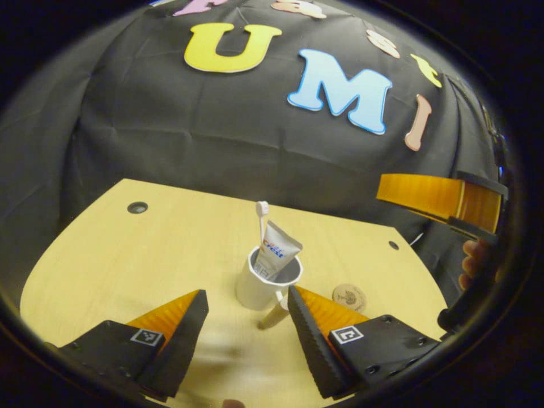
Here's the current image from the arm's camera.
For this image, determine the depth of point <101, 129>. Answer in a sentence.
In this image, the depth of point <101, 129> is roughly 406 mm.

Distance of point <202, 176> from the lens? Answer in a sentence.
Relative to the camera, point <202, 176> sits at a depth of 586 mm.

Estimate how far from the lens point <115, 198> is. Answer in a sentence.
The camera is separated from point <115, 198> by 386 mm.

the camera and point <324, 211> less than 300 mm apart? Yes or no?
No.

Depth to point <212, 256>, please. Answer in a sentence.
Relative to the camera, point <212, 256> sits at a depth of 340 mm.

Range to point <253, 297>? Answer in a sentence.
The distance from the camera to point <253, 297> is 232 mm.

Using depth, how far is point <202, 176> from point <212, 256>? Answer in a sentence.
The actual distance between point <202, 176> and point <212, 256> is close to 358 mm.

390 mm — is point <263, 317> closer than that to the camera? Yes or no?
Yes.

